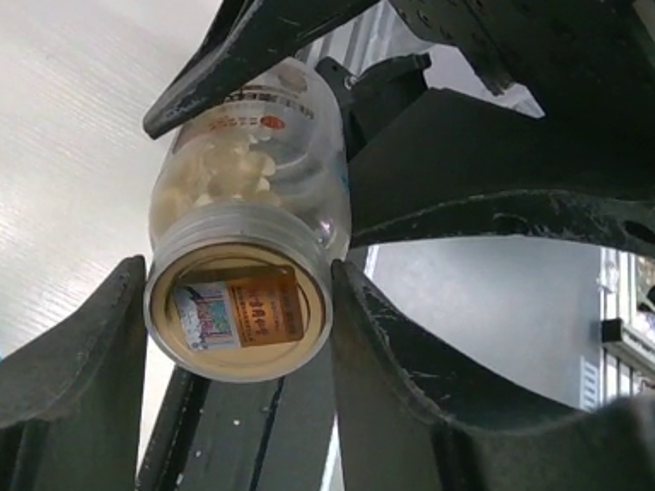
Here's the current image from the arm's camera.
How far apart, point to point, are pixel (579, 237) and pixel (364, 191) (cm)? Number only.
Answer: 6.0
Work out how far pixel (594, 109) is from pixel (498, 345). Answer in cm. Number only.
Answer: 59.8
How far is pixel (382, 394) from where the picture was taken (cm)? Number only.
Answer: 8.1
what depth is pixel (502, 215) at
Answer in cm. Number only.
Answer: 16.5
